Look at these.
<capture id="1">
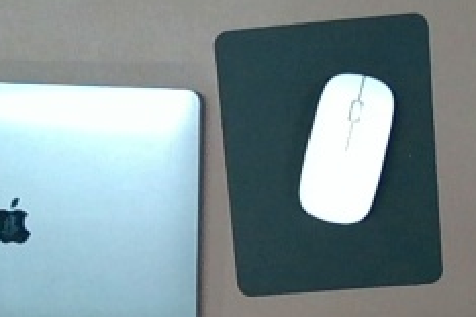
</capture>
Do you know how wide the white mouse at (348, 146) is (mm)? About 60 mm.
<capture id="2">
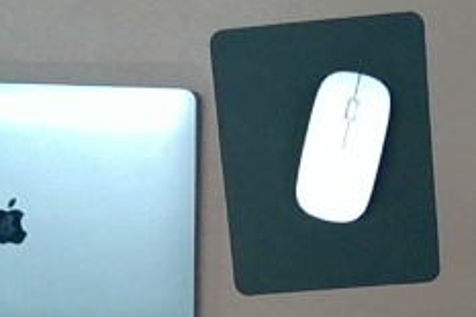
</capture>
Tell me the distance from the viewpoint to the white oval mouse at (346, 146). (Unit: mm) About 594 mm.
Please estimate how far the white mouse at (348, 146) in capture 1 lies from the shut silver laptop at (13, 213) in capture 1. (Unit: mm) About 273 mm.
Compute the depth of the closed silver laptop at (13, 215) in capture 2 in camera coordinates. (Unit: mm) About 631 mm.
